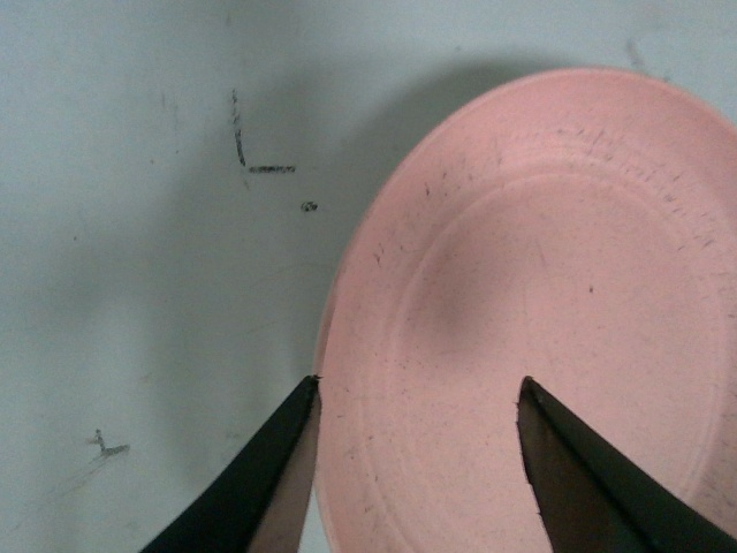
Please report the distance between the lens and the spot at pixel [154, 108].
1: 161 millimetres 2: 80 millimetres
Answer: 1
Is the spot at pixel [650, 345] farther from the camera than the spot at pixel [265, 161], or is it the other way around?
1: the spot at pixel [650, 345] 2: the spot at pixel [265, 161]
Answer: 1
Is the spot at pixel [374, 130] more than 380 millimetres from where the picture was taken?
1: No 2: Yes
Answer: 1
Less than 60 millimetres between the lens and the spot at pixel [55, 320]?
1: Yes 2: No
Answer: 2
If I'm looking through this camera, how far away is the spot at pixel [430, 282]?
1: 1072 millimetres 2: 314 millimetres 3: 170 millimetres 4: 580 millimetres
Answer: 3
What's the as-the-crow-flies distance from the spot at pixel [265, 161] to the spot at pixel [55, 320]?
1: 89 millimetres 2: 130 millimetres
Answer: 1
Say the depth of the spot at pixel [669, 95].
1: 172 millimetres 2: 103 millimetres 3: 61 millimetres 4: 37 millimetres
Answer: 1
